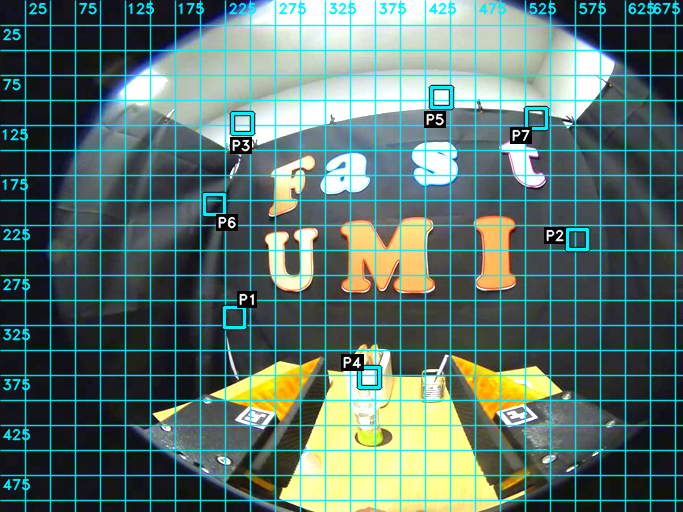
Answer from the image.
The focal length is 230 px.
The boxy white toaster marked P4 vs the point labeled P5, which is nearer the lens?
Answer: It looks like the boxy white toaster marked P4 is nearer.
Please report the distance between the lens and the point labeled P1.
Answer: Its depth is about 113.0 centimetres.
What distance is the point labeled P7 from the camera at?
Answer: Estimated at 63.6 centimetres.
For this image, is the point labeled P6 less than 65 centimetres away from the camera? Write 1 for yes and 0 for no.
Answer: 0
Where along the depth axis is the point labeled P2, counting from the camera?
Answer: About 52.5 centimetres from the camera.
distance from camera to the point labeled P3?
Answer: 178.7 centimetres from the camera.
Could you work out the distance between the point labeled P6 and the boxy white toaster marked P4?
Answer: It's about 125.4 centimetres.
